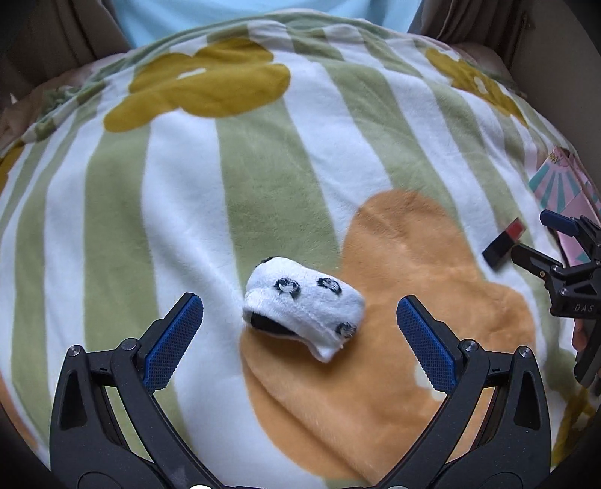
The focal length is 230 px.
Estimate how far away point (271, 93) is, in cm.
21.1
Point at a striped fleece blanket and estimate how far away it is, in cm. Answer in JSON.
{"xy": [187, 196], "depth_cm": 15.6}
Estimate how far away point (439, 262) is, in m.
0.168
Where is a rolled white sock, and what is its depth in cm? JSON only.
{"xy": [302, 307], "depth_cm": 11.6}
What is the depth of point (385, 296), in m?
0.150
